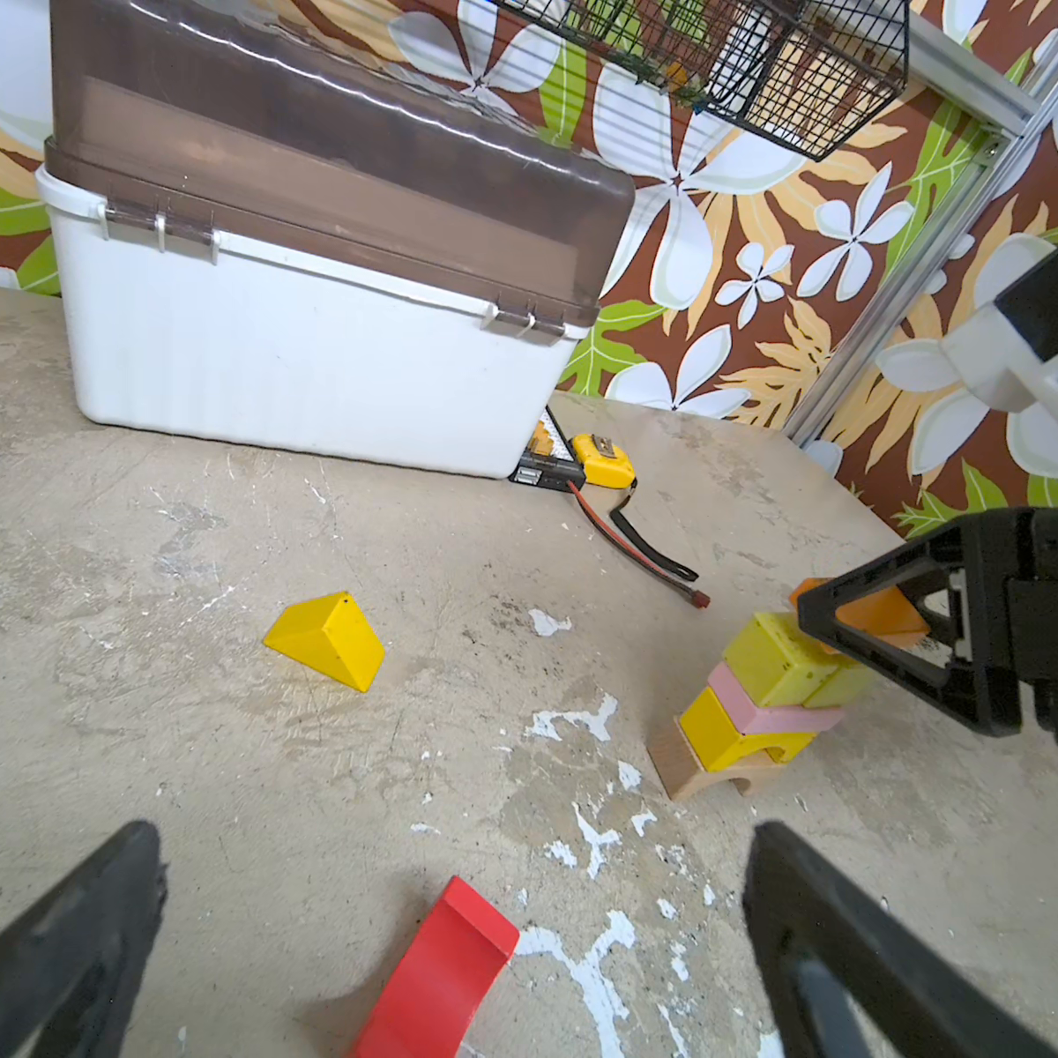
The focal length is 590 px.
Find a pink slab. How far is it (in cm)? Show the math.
Position in the image: (784, 718)
Edges: (710, 688), (818, 732)
Span in the image = sqrt((818 - 710)**2 + (732 - 688)**2) = 117 px
True span ~ 6.0 cm
Depth = focal length * true span / span in the image = 590 * 6.0 / 117 = 30.3 cm
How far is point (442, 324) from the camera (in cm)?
37.5
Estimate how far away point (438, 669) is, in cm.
32.5
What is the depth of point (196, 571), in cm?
31.9
